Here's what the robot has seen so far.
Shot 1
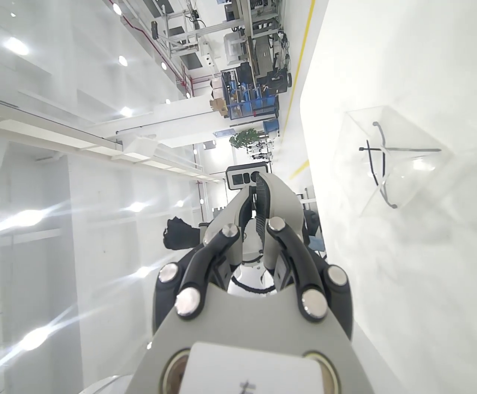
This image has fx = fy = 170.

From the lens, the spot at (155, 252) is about 4.70 m away.
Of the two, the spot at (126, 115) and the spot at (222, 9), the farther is the spot at (126, 115).
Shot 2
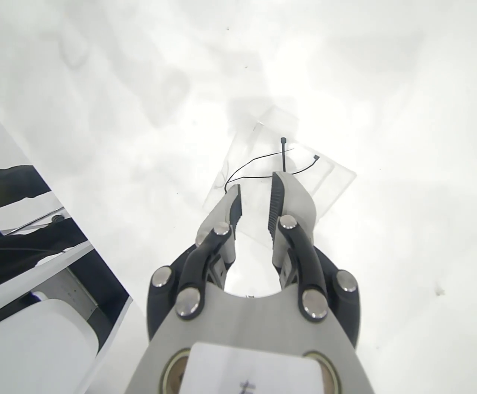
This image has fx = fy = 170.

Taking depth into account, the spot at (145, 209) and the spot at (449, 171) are 0.33 m apart.
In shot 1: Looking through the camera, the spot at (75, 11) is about 3.44 m away.
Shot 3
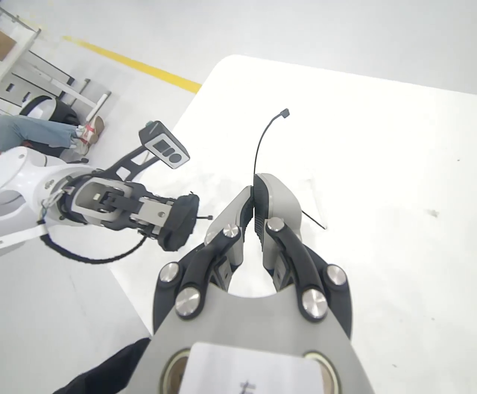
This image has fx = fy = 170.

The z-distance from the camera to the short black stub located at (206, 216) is 0.33 m.
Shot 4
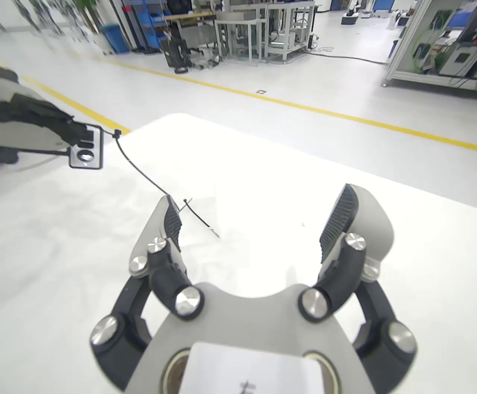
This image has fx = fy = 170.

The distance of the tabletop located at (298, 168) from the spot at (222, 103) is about 2.19 m.
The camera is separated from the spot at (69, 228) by 0.28 m.
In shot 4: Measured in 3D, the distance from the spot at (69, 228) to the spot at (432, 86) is 3.69 m.
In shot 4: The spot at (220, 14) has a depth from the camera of 3.10 m.
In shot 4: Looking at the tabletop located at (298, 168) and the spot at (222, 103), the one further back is the spot at (222, 103).
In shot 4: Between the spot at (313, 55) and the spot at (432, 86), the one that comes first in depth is the spot at (432, 86).
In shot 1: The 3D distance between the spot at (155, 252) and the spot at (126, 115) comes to 3.96 m.
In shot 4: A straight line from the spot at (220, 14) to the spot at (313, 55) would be 1.98 m long.
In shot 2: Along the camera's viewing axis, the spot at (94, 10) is 0.16 m out.
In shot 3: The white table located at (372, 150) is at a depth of 0.26 m.
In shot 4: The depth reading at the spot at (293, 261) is 0.23 m.
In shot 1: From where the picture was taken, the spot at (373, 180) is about 0.22 m away.
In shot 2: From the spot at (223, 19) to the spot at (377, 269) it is 0.29 m.
